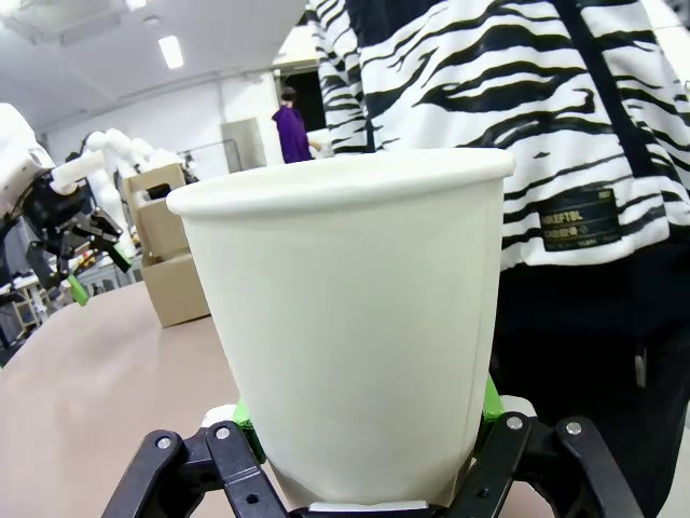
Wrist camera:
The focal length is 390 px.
From the viewpoint of this photo, the spot at 23,183 is thirty-six centimetres away.
Relative to the camera, the spot at 108,82 sits at a depth of four hundred twelve centimetres.
The estimated depth of the spot at 264,22 from the camera is three hundred eighty centimetres.
In the depth comparison of the spot at 247,46 and the spot at 136,219, the closer one is the spot at 136,219.
The distance from the camera to the spot at 127,317 comes out to sixty centimetres.
The distance between the lens and the spot at 88,66 is three hundred twenty-four centimetres.
